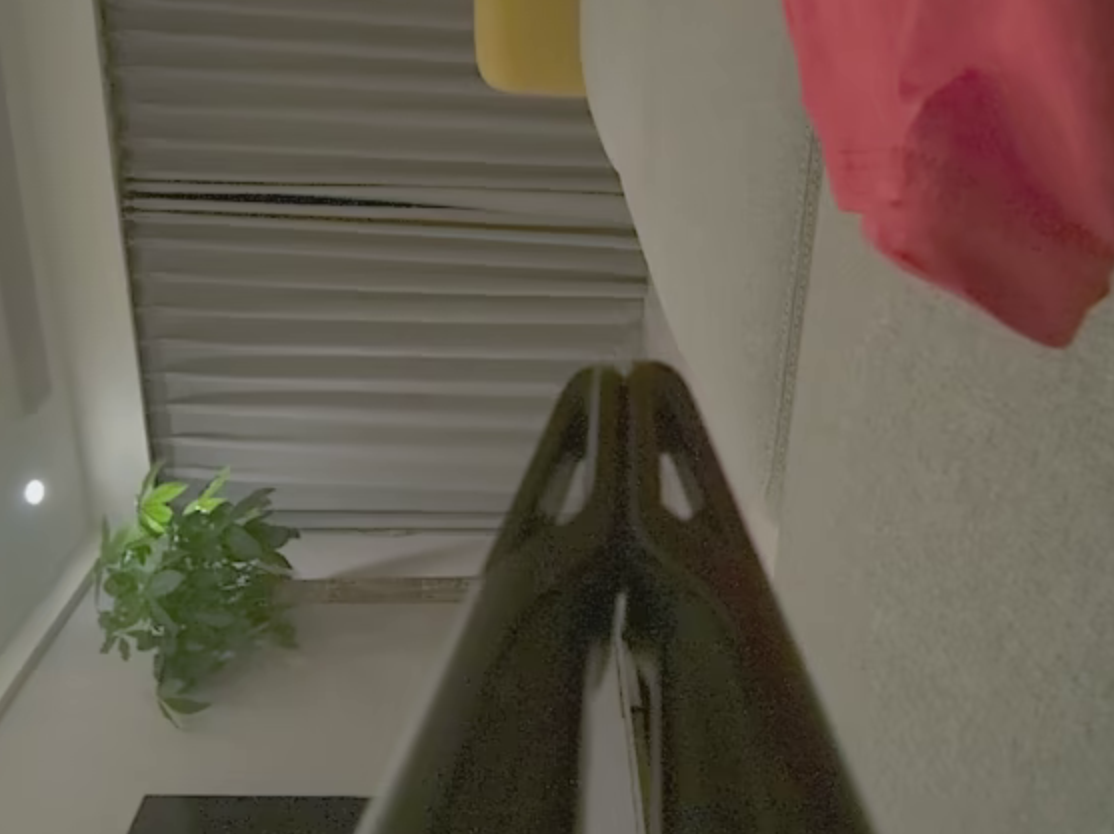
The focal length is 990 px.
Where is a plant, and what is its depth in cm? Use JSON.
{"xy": [191, 571], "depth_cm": 329.4}
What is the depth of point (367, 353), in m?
4.04
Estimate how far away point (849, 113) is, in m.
0.23
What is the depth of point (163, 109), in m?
3.63
